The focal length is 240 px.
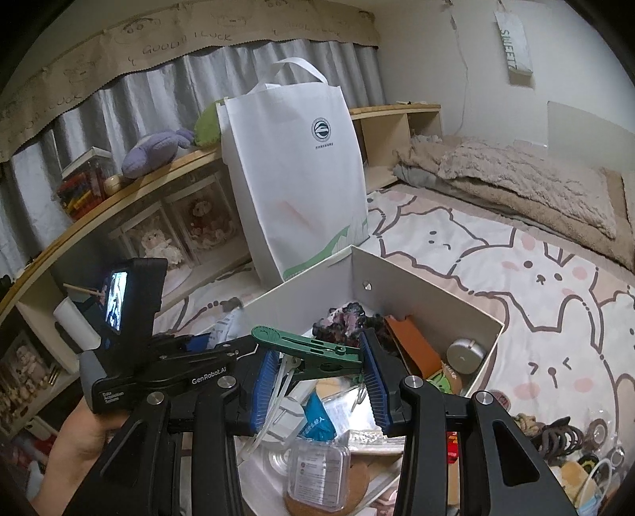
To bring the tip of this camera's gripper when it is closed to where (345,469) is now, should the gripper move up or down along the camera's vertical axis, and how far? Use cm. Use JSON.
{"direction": "down", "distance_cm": 13.8}

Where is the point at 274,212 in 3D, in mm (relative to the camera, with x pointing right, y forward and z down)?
(-76, 397, -100)

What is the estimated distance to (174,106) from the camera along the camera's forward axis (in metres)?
0.556

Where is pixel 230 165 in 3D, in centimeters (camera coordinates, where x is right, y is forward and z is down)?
(-14.9, 36.3, -18.0)

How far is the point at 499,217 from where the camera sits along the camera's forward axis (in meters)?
0.580

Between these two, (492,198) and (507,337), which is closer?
(507,337)

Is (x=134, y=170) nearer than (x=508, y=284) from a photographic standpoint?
Yes

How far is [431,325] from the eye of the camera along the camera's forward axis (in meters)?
0.318

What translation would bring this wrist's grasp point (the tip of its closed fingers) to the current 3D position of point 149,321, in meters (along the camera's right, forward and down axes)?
(-0.114, 0.002, -0.004)

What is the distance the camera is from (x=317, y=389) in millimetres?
282

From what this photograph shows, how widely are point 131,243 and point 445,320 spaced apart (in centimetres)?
65.0

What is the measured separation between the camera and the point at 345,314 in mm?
389

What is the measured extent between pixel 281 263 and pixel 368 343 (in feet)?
1.156

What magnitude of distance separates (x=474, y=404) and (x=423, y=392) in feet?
0.062

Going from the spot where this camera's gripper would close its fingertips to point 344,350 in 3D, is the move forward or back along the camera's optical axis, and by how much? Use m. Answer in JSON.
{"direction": "back", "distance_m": 0.023}

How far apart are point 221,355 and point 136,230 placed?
50.3cm

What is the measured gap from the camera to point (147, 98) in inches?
18.74

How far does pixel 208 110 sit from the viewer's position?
402 millimetres

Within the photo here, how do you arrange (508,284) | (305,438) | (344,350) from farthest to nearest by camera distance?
(508,284), (305,438), (344,350)

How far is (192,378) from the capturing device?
0.141 m

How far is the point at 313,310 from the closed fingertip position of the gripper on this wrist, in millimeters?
264

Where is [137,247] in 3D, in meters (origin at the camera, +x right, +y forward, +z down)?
(-0.448, 0.478, -0.061)

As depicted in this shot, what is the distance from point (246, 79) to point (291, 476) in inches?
41.67

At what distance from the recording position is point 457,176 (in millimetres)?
660

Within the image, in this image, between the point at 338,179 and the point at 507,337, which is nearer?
the point at 507,337

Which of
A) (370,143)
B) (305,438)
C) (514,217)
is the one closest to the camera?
(305,438)

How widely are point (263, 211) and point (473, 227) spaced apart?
1.727 feet
